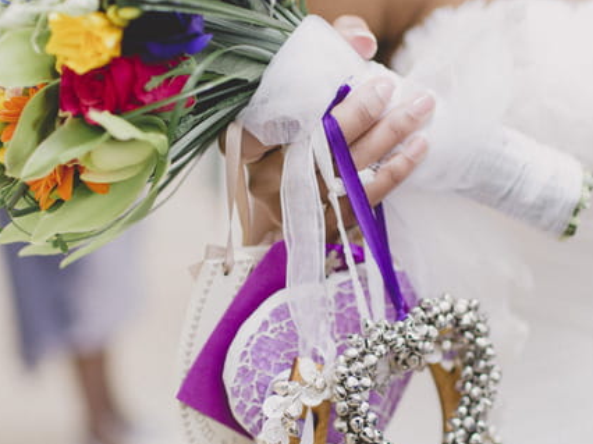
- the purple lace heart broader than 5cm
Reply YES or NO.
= YES
